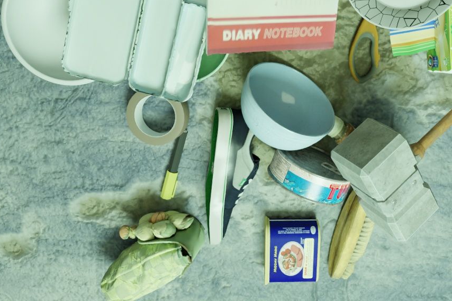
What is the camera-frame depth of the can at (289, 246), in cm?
84.1
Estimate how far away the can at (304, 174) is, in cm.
76.0
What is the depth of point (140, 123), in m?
0.755
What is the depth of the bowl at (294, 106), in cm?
73.6
